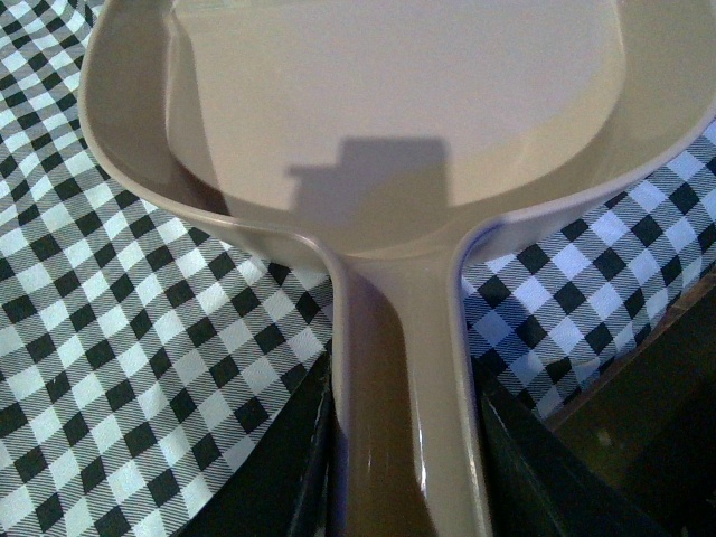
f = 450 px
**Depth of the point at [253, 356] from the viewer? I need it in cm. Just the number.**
16.7

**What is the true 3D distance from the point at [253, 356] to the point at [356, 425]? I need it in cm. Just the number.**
9.2

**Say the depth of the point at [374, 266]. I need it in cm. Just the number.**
10.9

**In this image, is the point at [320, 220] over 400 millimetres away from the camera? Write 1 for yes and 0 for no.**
0

